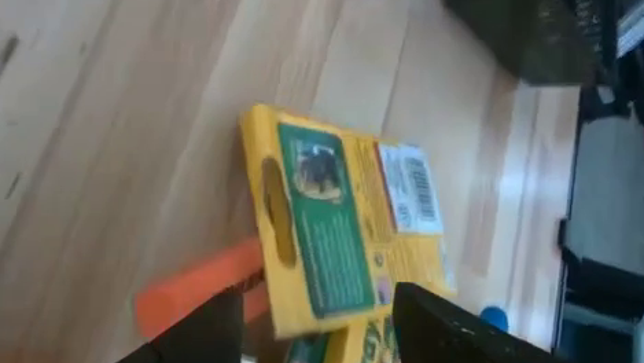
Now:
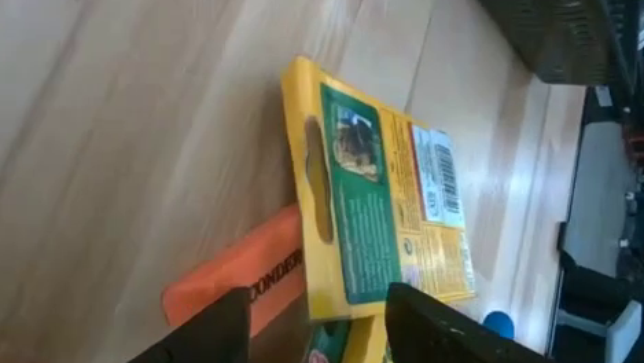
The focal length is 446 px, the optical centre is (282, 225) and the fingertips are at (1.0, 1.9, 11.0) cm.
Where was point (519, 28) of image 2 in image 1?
[499, 37]
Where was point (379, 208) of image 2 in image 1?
[345, 227]
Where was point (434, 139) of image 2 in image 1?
[405, 154]
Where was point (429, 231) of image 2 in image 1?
[401, 242]
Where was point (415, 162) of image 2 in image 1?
[383, 179]
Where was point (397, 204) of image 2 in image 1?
[365, 221]
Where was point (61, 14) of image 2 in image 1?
[70, 66]
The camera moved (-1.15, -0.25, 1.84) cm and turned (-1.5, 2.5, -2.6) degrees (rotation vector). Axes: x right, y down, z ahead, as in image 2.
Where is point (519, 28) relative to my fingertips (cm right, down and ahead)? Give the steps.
Match in image 1: (499, 37)
Lens distortion: small
Without the rotation = (499, 37) rotated by (1.5, -2.5, 2.6) degrees = (486, 37)
Disparity in x = 486 - 519 = -33 px
Pixels from centre = 486 - 282 = 204 px
Depth = (focal length × move right - pixels from centre × move ahead) / disparity = (446 × (-1.15) - 204 × 1.84) / (-33) = (-512.9 - 375.36) / (-33) = -888.26 / (-33) = 26.9 cm
Right of the camera ≈ 14.5 cm
Down from the camera ≈ -12.0 cm
From the fingertips = (right, down, depth) - fingertips = (14.5, -12.0, 26.9) - (1.0, 1.9, 11.0) = (13.5, -13.9, 15.9) cm
Is that point where the fingertips would close? no
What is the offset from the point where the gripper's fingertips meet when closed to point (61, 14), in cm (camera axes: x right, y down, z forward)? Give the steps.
Match in image 1: (70, 66)
Lens distortion: small
Without the rotation = (70, 66) rotated by (1.5, -2.5, 2.6) degrees = (51, 39)
Disparity in y = 39 - 14 = 25 px
Pixels from centre = 39 - 225 = -186 px
Depth = (focal length × move down - pixels from centre × move ahead) / disparity = (446 × (-0.25) - (-186) × 1.84) / 25 = (-111.5 - (-342.24)) / 25 = 230.74 / 25 = 9.2 cm
Right of the camera = (x - centre x) × depth / focal length = (61 - 282) × 9.2 / 446 = -4.6 cm
Down from the camera = (y - centre y) × depth / focal length = (14 - 225) × 9.2 / 446 = -4.4 cm
From the fingertips = (right, down, depth) - fingertips = (-4.6, -4.4, 9.2) - (1.0, 1.9, 11.0) = (-5.6, -6.3, -1.8) cm
Is that point where the fingertips would close? no
